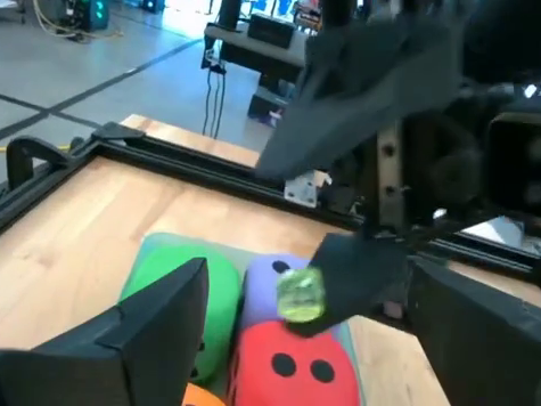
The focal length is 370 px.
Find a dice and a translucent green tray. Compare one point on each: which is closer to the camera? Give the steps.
Dice: pixel (292, 371), depth ~ 23.9 cm
Translucent green tray: pixel (240, 257), depth ~ 34.0 cm
Comparison: 23.9 < 34.0
Closer to the camera: dice
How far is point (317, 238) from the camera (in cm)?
52.8
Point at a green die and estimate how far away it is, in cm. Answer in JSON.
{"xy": [165, 258], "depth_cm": 29.4}
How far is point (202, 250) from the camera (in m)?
0.32
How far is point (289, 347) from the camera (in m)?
0.25
